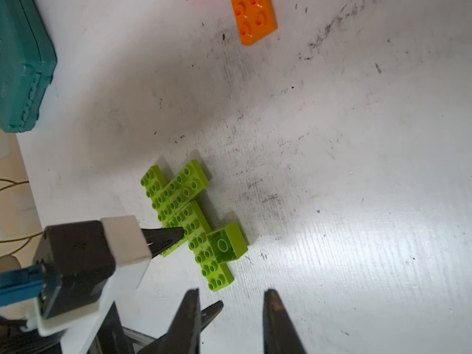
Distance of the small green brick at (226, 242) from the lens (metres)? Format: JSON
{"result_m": 0.269}

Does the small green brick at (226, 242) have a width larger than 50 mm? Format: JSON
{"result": false}

